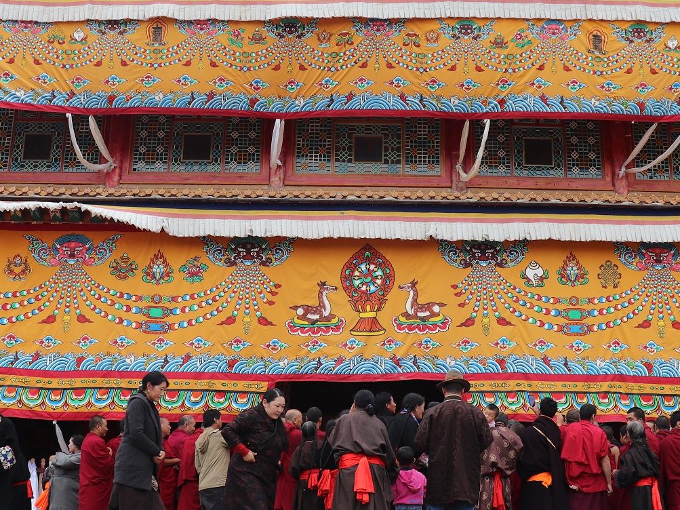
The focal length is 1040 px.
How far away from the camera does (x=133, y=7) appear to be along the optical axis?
11.9 meters

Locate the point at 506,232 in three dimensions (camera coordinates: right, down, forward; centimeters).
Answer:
(183, -24, 1133)

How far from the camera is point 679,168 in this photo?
12178 mm

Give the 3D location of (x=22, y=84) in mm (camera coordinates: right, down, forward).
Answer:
(-3539, -1905, 11800)

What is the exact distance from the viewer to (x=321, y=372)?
11.0m

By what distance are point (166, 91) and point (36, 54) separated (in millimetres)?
1566

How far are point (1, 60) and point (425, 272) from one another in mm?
5324

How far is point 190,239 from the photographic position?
38.0 ft

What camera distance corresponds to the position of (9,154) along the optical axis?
12.5m

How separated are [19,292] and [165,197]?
74.7 inches

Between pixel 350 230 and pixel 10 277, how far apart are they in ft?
12.3

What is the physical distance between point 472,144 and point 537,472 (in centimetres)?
495

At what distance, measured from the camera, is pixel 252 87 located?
38.3 ft

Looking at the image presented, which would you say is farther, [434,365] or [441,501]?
[434,365]

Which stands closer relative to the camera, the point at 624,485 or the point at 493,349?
the point at 624,485

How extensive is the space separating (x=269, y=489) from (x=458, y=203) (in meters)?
4.48

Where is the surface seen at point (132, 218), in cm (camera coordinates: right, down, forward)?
(-224, -40, 1135)

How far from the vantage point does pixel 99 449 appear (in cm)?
883

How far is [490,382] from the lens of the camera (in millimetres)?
10911

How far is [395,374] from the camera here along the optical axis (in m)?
10.9

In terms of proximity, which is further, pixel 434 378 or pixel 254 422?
pixel 434 378
